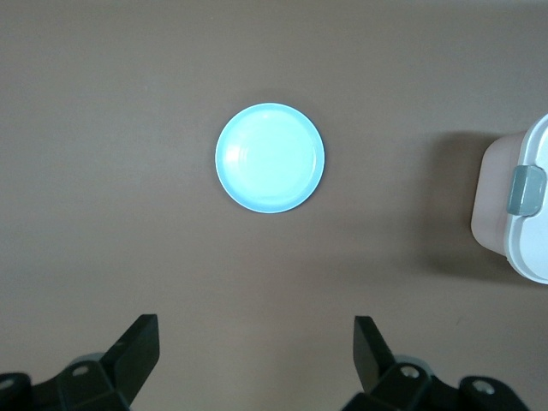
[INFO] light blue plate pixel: x=269, y=157
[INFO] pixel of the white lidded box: x=524, y=206
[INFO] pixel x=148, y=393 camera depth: 0.631 m.
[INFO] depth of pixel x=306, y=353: 0.616 m.
